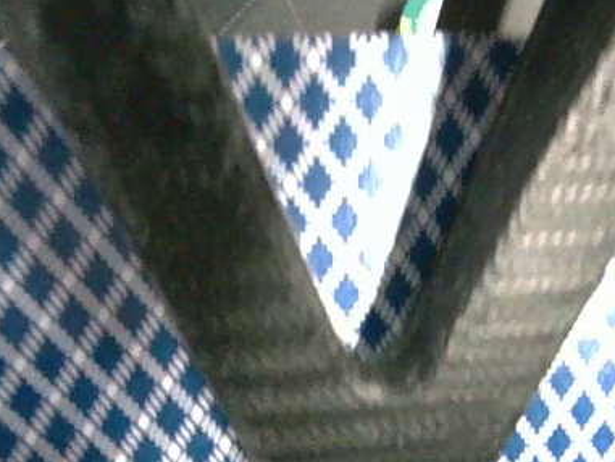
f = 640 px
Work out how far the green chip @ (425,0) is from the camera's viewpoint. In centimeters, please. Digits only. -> 21.3
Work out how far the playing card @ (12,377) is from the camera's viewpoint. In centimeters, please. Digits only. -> 5.2
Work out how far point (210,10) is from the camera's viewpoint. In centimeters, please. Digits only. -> 22.9
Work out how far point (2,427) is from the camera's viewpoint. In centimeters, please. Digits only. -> 5.3
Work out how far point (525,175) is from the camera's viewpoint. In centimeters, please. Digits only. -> 4.0
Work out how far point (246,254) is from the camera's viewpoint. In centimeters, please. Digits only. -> 4.1
